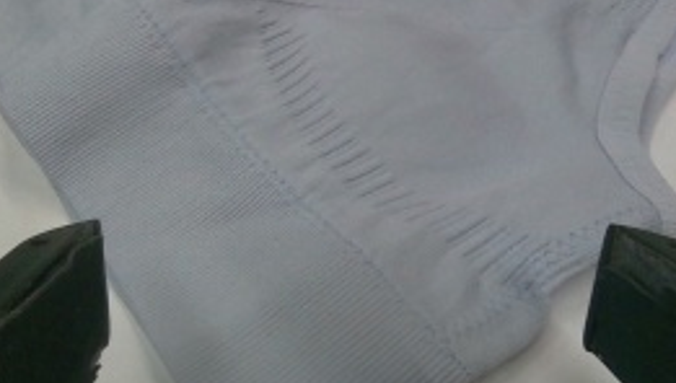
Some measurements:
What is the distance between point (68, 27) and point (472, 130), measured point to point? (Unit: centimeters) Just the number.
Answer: 15.7
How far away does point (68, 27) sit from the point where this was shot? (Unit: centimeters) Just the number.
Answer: 21.4
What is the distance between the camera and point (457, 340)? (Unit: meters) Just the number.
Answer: 0.139
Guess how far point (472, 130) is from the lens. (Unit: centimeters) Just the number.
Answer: 19.2
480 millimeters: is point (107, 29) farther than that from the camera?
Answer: No
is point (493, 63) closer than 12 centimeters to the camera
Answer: No
